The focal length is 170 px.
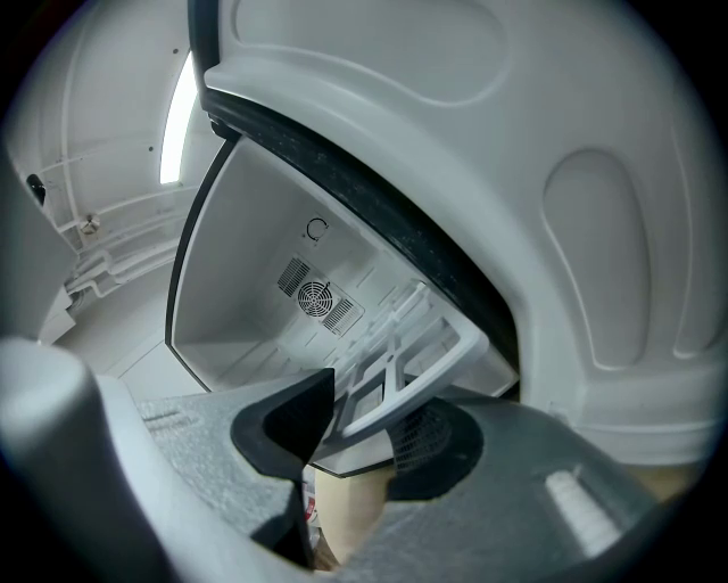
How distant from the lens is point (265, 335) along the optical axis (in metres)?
0.412

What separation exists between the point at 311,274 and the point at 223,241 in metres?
0.193

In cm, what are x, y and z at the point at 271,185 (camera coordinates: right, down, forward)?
(-12.9, -14.7, 20.7)

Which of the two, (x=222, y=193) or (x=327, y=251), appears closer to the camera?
(x=222, y=193)

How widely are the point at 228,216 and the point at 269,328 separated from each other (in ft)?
1.034

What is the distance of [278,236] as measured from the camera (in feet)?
1.108

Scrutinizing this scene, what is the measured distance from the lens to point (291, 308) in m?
0.397

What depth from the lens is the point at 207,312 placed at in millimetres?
263

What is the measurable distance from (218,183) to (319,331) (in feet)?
1.154

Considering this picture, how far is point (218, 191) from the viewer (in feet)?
0.476

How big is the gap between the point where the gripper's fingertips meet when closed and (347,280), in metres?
0.272

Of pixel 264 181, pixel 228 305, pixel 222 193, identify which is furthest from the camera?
pixel 228 305

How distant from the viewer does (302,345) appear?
419 millimetres

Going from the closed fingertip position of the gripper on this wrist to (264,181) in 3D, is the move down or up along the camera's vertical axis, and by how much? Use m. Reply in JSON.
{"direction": "up", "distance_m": 0.195}

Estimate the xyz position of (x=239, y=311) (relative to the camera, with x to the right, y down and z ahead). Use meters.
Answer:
(-0.313, 0.061, 0.385)

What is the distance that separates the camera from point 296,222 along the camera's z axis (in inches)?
13.41

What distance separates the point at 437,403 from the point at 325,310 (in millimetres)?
345

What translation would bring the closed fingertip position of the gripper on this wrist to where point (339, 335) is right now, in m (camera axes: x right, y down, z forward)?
(-0.046, 0.062, 0.297)

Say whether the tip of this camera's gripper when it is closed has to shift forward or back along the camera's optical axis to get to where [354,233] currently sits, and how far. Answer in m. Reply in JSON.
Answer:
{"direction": "forward", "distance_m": 0.234}

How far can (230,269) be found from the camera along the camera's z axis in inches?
10.29

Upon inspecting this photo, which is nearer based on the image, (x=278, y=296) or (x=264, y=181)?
(x=264, y=181)

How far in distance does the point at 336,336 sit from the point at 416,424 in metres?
0.354

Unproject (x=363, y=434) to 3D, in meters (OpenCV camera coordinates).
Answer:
(0.001, 0.069, 0.066)

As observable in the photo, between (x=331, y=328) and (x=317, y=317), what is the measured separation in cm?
4.3

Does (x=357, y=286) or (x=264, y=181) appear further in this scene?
(x=357, y=286)

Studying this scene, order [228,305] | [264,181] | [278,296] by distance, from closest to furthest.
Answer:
1. [264,181]
2. [228,305]
3. [278,296]

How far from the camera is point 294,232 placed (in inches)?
13.85
